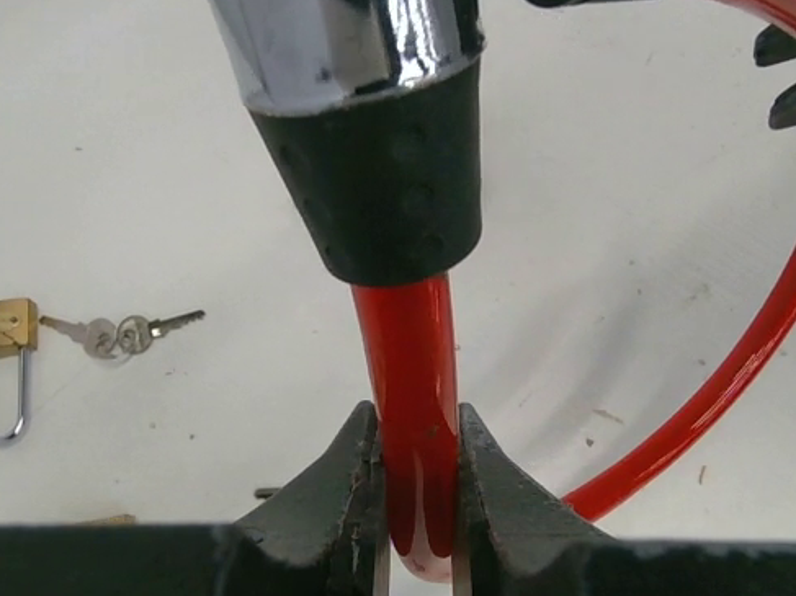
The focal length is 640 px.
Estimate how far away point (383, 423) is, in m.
0.11
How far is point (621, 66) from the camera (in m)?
0.39
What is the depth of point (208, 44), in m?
0.39
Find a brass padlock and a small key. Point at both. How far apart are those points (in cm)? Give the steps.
Brass padlock: at (4, 327), depth ≈ 31.5 cm
Small key: at (138, 333), depth ≈ 32.3 cm
Gap in the image plane ≈ 6.4 cm
Depth gap = 32.3 - 31.5 = 0.8 cm
Total distance = sqrt(gap in the image plane^2 + depth gap^2) = sqrt(6.4^2 + 0.8^2) = 6.4 cm
